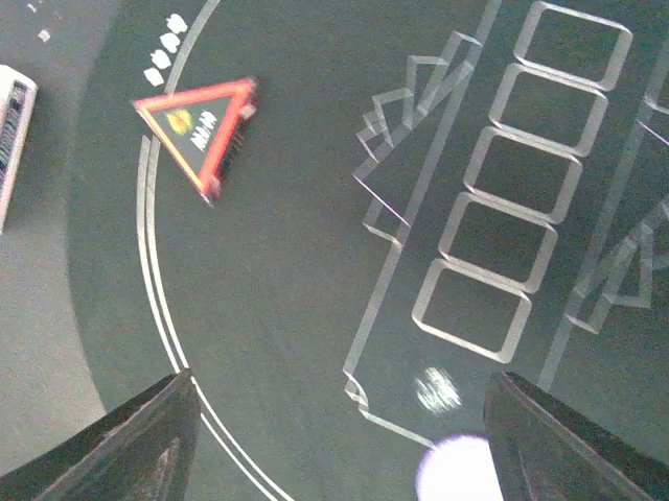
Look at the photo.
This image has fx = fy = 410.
Query: depth of pixel (626, 317)
Result: About 7.4 in.
Query: Farther one, pixel (292, 379) or pixel (19, 153)?
Result: Pixel (19, 153).
Query: How far off is pixel (174, 460) from whoever took this picture?
Result: About 3.3 in.
Query: What depth would a depth sensor at the camera report for pixel (397, 245)?
Result: About 8.0 in.
Query: For this image, determine the depth of pixel (521, 335).
Result: About 7.5 in.
